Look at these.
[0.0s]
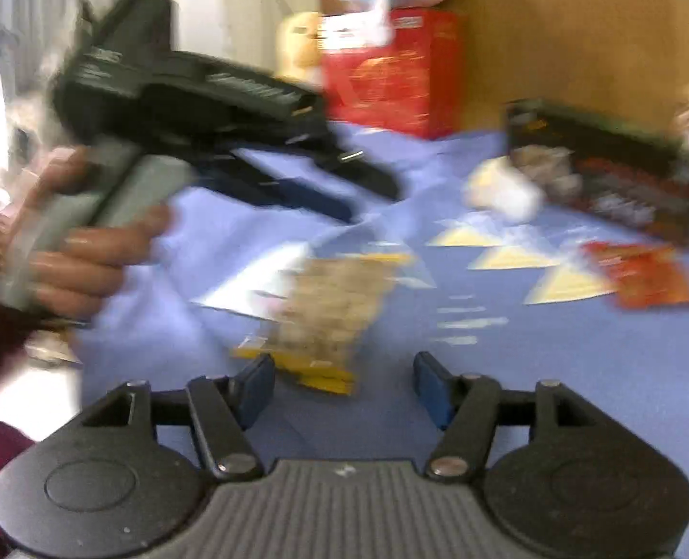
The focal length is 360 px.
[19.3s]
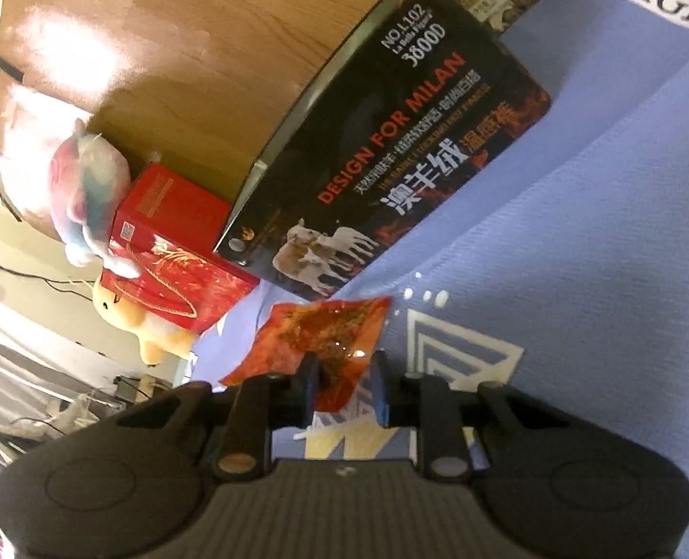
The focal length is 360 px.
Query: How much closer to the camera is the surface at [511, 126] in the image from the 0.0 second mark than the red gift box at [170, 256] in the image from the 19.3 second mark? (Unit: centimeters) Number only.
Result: 12.2
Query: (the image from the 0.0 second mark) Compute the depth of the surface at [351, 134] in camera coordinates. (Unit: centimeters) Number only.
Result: 50.2
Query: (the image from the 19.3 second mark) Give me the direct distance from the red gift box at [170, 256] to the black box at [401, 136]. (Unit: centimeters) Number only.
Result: 34.2
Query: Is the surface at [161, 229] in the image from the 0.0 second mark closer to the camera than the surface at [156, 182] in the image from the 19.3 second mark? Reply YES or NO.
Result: YES
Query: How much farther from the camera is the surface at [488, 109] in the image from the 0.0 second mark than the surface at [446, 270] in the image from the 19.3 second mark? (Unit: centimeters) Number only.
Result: 34.1
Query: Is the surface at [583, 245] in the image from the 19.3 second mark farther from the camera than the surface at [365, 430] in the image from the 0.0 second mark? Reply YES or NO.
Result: NO
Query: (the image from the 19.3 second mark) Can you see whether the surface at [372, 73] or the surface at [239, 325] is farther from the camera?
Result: surface at [239, 325]
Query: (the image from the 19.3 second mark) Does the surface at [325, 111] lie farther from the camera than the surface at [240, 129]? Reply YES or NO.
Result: NO
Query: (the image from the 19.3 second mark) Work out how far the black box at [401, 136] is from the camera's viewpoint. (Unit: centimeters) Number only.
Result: 15.5
